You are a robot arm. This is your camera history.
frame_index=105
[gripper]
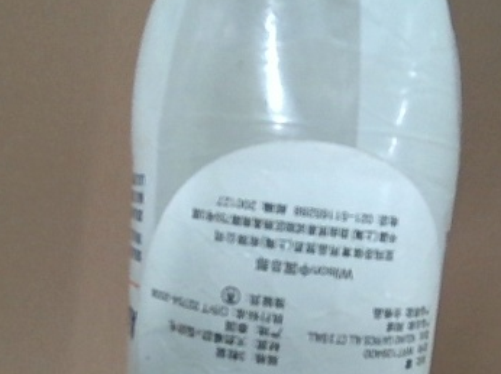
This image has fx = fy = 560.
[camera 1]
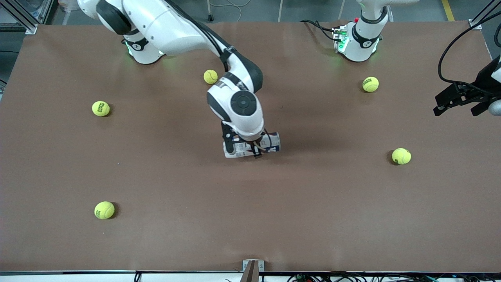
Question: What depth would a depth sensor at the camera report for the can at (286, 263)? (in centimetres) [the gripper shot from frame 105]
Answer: 10.3 cm.

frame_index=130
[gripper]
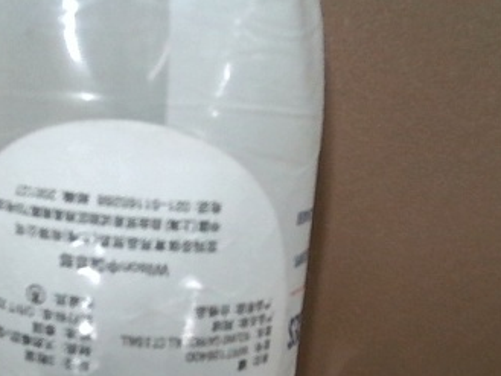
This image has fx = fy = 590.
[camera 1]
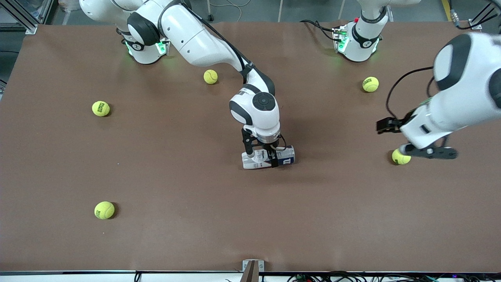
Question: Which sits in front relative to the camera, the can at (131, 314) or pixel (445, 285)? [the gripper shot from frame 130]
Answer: The can at (131, 314) is closer.

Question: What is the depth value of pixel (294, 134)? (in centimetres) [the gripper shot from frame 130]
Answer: Depth: 11.6 cm.

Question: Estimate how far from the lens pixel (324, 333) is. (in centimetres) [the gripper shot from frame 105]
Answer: Approximately 10.3 cm.

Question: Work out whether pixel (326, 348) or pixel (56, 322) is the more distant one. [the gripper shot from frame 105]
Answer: pixel (56, 322)

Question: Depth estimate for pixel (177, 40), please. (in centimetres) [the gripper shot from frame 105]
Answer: 11.4 cm or so.

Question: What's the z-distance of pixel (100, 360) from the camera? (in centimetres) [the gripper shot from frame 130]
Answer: Close to 9.7 cm.

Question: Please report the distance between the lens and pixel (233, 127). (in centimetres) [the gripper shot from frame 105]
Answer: Roughly 10.6 cm.

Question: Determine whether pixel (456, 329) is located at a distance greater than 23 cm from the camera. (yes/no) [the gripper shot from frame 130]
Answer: No.

